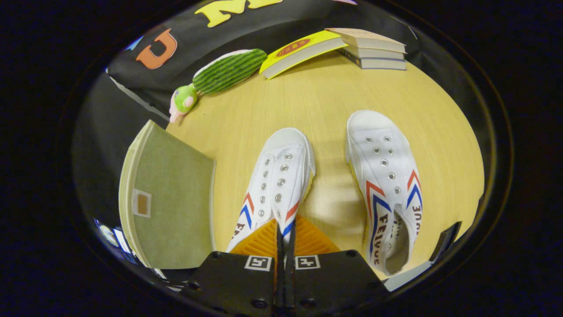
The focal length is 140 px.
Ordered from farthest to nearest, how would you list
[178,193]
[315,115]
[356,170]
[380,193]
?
[315,115], [178,193], [356,170], [380,193]

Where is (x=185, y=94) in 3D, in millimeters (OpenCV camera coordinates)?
(-403, -301, 399)

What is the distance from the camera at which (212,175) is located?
0.26 m

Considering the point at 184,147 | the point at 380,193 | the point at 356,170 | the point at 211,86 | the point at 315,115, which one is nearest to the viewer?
the point at 380,193

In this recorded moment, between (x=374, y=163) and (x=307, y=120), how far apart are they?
155mm

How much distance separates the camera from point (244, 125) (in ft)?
1.00

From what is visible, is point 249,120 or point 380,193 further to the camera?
point 249,120

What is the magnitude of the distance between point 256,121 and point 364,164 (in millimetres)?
240

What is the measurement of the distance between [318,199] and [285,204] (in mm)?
71

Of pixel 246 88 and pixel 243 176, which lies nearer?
pixel 243 176

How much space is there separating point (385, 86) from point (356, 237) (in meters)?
0.35

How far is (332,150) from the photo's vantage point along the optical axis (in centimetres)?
20.4

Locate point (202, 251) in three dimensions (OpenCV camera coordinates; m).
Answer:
(-0.153, 0.191, 0.169)

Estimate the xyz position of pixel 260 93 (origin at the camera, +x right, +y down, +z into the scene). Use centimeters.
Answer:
(-7.1, -21.4, 35.0)

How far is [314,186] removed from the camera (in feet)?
0.62

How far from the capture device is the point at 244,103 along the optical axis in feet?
1.16

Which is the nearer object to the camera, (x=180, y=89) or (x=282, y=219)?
(x=282, y=219)

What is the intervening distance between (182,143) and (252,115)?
0.18 metres

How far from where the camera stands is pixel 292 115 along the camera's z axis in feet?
0.88

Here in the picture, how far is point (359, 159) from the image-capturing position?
0.15 metres

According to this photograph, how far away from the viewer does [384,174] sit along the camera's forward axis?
0.12 m

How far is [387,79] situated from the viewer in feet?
0.75

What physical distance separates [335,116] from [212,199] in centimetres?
29.2
